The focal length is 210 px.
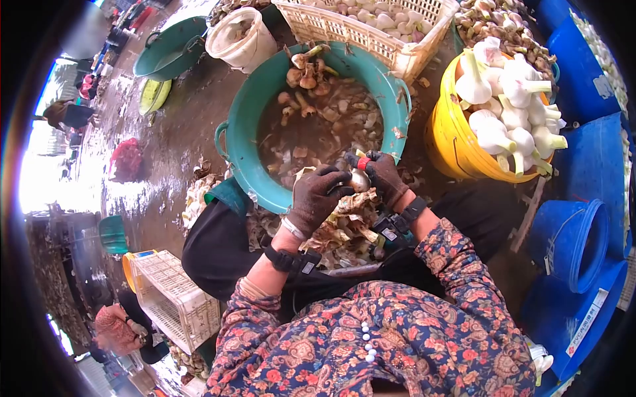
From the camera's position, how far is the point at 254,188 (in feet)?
1.88

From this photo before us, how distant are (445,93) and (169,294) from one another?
1151 millimetres

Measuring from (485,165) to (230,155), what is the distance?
677mm

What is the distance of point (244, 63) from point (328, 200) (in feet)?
2.34

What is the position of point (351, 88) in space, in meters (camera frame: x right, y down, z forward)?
(0.054, -0.378, 0.609)

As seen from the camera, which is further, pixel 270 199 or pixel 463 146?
pixel 270 199

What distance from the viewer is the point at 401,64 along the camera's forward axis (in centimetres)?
45.4

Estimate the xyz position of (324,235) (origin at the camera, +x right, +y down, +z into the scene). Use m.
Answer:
(-0.028, 0.091, 0.532)

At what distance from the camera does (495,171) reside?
0.979ft

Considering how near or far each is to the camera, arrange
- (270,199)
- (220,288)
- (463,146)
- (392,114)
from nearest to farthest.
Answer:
(463,146) → (220,288) → (392,114) → (270,199)

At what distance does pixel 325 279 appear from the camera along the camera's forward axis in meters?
0.43

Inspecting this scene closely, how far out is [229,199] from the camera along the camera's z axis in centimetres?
54.8

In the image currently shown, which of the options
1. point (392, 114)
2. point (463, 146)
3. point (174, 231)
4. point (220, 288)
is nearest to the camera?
point (463, 146)

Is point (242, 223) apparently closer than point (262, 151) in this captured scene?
Yes

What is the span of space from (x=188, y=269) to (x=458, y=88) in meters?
0.67

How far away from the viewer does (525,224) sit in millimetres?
441

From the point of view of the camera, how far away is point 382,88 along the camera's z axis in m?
0.53

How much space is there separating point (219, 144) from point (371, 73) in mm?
514

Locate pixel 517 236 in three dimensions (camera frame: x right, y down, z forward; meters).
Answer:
(0.595, 0.115, 0.458)

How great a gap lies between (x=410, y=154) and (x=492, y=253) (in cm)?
42.1

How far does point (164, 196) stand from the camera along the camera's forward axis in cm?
92.0

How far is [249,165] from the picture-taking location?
1.994 feet
